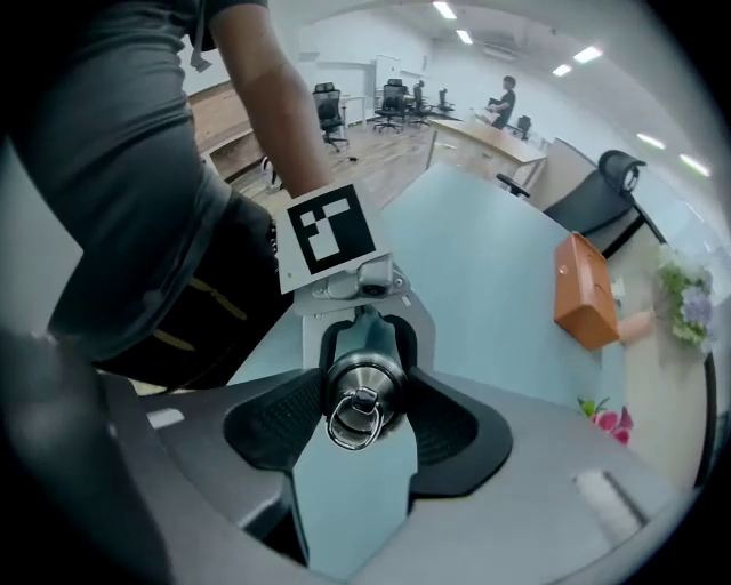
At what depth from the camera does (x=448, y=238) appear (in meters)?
0.333

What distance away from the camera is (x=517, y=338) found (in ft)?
0.748

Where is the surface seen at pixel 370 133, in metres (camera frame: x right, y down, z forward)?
(0.084, -3.428, 3.105)

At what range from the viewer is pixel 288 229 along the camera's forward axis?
0.403ft

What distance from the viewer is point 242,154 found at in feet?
6.648

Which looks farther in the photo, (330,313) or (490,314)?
(490,314)

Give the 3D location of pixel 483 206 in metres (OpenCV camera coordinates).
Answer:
(0.323, -0.221, 0.398)

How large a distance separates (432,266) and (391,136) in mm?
4158

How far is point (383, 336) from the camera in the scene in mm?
228

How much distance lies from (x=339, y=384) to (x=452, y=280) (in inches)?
10.34

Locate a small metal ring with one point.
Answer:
[356, 425]

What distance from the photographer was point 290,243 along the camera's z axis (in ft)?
0.410

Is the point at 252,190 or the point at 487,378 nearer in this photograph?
the point at 487,378

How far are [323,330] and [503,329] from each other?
28.1 centimetres

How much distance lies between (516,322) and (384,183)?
2.162m

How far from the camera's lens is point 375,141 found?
9.169ft

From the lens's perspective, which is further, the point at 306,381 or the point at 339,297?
the point at 339,297

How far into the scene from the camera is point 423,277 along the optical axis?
28.7cm
